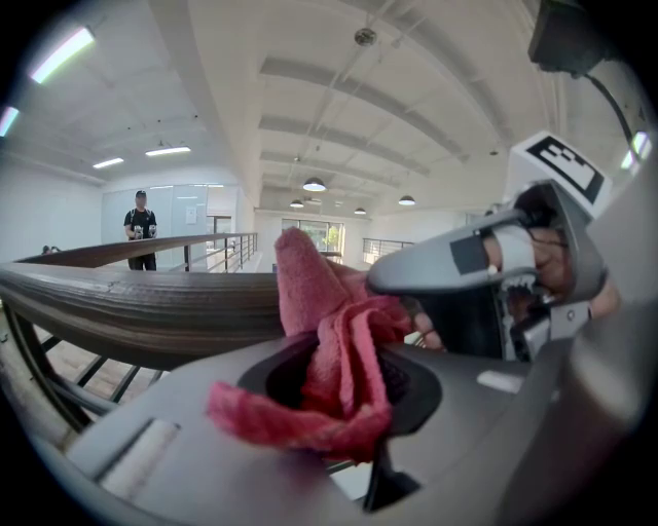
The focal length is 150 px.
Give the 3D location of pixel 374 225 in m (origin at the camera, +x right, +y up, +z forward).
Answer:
(2.210, 1.527, 7.635)

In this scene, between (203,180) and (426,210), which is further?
(426,210)

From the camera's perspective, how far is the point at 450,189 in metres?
3.890

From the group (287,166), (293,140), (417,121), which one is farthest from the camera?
(287,166)

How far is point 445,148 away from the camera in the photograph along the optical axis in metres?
2.809

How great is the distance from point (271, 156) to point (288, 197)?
274.7 centimetres

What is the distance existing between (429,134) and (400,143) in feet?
2.992

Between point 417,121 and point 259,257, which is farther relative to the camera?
point 259,257

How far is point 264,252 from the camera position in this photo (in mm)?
6808

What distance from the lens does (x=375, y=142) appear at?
3.482 metres

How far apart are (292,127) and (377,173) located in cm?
345.2

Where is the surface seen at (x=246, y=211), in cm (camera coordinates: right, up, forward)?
(-274.8, 143.0, 451.1)

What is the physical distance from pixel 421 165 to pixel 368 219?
387.2 cm

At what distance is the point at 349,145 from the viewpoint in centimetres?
342.0

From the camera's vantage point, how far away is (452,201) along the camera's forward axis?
3.903 metres

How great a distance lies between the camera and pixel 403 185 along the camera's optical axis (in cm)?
566.9

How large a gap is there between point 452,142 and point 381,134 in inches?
72.09

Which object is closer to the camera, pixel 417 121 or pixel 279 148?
pixel 417 121

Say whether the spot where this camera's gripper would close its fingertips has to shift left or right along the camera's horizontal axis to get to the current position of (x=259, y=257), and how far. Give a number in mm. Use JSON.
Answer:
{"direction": "left", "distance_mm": 2783}

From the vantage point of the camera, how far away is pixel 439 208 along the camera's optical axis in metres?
4.345

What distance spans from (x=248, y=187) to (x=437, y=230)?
5.861 m

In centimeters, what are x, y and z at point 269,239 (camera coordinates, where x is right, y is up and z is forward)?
(-285.1, 71.8, 684.4)

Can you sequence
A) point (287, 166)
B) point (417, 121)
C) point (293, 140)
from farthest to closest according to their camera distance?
point (287, 166) → point (293, 140) → point (417, 121)

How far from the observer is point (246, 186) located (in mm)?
3086

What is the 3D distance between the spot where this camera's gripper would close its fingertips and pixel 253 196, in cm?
557.5

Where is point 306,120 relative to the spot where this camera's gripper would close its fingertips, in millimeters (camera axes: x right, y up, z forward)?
(-556, 3070, 2665)
